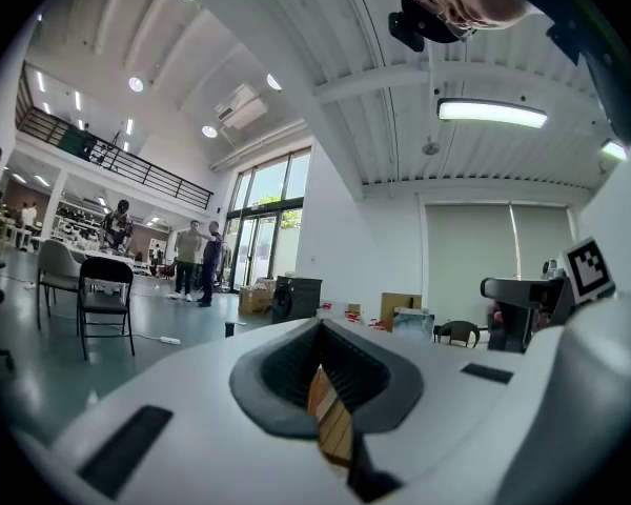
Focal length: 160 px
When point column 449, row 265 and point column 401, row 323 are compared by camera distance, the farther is point column 449, row 265.
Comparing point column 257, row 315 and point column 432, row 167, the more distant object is point column 257, row 315.
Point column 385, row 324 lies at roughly 7.3ft from the camera.
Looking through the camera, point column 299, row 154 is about 13.8ft away.
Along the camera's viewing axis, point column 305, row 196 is 11.2ft out.
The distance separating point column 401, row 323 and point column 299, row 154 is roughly 15.7ft.
